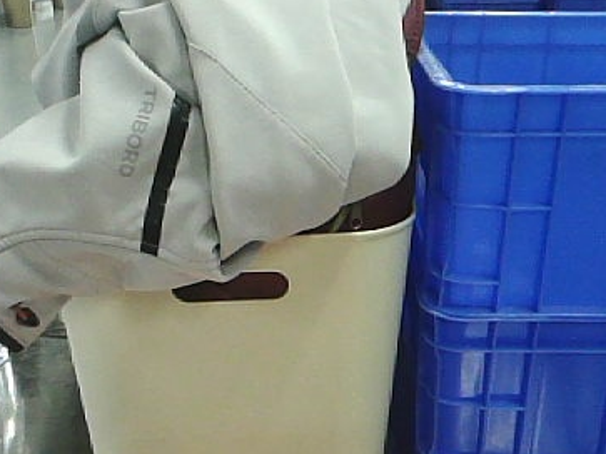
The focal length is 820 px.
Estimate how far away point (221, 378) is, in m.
0.578
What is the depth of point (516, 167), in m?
0.531
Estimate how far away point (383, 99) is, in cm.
47.7
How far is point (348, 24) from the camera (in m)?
0.490
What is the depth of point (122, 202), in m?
0.426
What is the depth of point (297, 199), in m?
0.447
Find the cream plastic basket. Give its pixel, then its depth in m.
(303, 384), 0.586 m
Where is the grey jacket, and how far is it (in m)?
(212, 89), 0.411 m
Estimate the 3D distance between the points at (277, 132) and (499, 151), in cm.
16.9
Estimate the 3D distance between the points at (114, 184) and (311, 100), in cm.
11.3
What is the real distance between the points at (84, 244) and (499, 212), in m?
0.268
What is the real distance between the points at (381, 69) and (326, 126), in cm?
6.8
